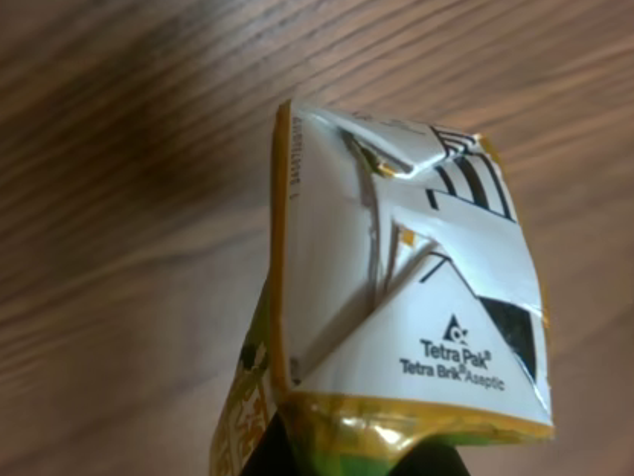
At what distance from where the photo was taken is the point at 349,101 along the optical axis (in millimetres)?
222

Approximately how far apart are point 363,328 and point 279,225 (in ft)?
0.076

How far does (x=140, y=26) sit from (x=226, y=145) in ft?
0.183

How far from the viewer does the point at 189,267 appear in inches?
9.28

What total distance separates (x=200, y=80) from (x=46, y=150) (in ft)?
0.222

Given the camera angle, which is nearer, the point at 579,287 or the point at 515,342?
the point at 515,342

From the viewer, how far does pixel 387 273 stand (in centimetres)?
7.3

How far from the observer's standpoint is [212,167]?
0.722 feet

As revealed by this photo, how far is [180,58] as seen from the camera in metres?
0.201

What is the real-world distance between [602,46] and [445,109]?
0.088 m

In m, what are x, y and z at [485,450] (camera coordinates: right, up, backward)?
(0.117, -0.147, -0.335)

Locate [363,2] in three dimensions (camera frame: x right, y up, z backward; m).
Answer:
(0.020, 0.099, -0.208)

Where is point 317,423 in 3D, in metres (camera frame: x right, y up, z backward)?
(0.000, -0.023, -0.062)

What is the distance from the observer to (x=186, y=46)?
0.656 feet

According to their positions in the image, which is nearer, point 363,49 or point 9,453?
point 363,49

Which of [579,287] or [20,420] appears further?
[579,287]

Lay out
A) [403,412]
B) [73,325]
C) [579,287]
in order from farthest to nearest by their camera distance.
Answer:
[579,287], [73,325], [403,412]

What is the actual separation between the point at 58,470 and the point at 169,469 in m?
0.056

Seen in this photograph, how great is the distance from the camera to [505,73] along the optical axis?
23.3cm

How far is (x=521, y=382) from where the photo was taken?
0.073 meters

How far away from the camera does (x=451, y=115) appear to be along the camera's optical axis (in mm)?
235

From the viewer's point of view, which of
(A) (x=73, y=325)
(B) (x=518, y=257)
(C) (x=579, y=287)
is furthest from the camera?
(C) (x=579, y=287)
